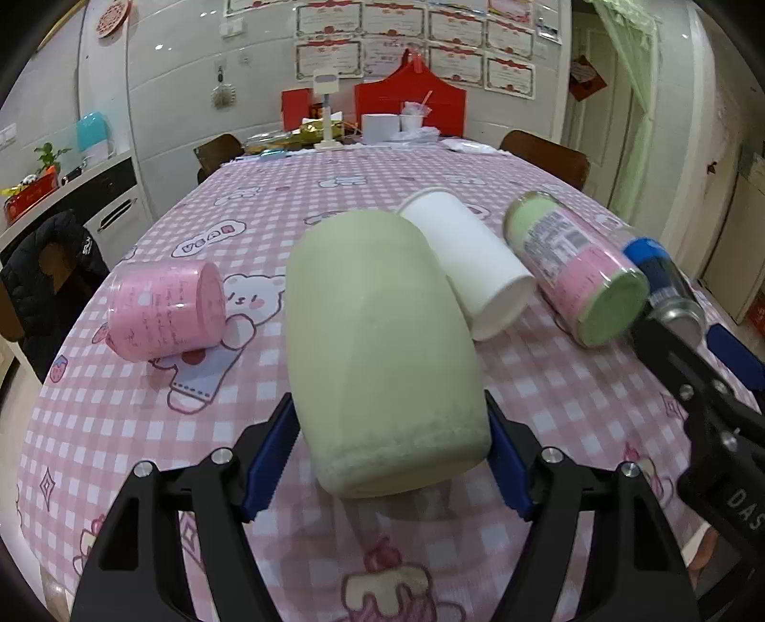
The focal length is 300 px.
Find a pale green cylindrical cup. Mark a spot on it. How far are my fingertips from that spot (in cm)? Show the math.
Where the fingertips would meet: at (383, 397), depth ≈ 13.1 cm
Pale green cylindrical cup: at (386, 385), depth ≈ 7.9 cm
Forward = object depth - fingertip depth = 7.9 - 13.1 = -5.2 cm
Right of the fingertips ≈ 0.1 cm
Down from the fingertips ≈ -1.7 cm
Distance = √(forward² + right² + down²) = √((-5.2)² + 0.1² + (-1.7)²) = 5.5 cm
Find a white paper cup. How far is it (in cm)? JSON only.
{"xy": [492, 286], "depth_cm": 14.3}
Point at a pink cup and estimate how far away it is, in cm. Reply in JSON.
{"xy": [166, 307], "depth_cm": 13.1}
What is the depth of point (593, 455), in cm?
11.6
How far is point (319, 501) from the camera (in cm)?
10.7
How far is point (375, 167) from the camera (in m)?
0.492
